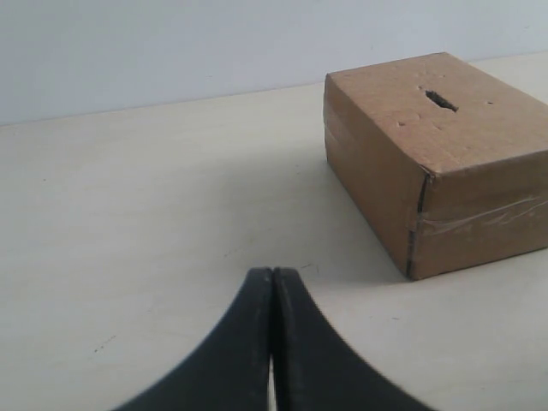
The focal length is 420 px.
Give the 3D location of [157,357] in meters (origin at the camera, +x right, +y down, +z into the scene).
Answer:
(-0.080, 0.120, 0.298)

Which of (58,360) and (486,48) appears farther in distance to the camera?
(486,48)

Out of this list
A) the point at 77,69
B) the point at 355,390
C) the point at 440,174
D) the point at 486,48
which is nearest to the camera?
the point at 355,390

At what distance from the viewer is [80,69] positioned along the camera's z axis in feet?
2.02

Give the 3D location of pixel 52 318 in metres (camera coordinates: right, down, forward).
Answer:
(-0.174, 0.104, 0.337)

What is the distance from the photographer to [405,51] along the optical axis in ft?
2.21

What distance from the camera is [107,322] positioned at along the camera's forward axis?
1.075 feet

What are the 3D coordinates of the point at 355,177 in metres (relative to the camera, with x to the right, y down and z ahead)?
(0.079, -0.008, 0.399)

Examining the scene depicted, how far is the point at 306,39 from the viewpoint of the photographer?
0.64m

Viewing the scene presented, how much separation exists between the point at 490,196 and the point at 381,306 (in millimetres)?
109

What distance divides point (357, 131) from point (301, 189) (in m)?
0.10

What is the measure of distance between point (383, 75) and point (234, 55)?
0.966 feet

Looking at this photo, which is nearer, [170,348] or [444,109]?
[170,348]

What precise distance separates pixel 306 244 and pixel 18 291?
0.25m

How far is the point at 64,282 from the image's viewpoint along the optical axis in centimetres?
36.6

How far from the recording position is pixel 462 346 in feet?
0.93

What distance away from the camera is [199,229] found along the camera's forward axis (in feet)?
1.34

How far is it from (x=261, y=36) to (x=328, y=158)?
0.25 metres

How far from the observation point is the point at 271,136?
54.9 cm

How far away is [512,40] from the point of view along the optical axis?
68.8cm

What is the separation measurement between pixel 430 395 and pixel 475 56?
1.974ft

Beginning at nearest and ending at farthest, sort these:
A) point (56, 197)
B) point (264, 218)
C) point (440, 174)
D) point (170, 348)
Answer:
point (440, 174)
point (170, 348)
point (264, 218)
point (56, 197)

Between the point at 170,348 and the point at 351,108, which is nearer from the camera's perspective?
the point at 170,348
